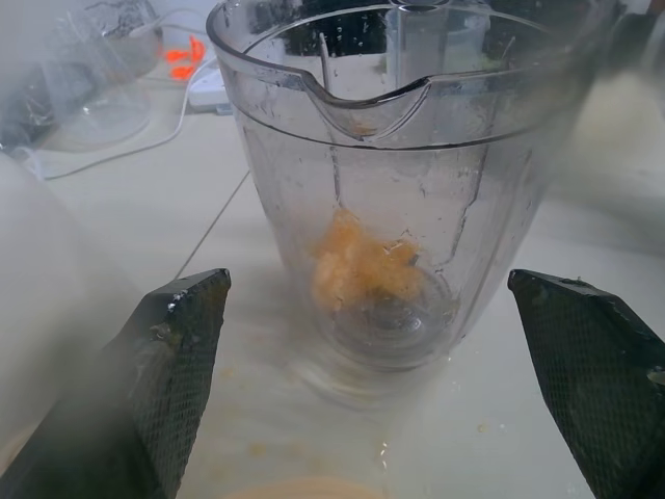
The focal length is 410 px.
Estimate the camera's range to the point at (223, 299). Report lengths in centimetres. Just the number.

9.9

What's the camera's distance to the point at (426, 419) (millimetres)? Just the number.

204

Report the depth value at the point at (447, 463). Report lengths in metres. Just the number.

0.188

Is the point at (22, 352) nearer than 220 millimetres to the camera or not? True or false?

true

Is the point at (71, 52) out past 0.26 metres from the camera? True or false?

true

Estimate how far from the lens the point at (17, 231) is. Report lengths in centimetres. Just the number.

13.1

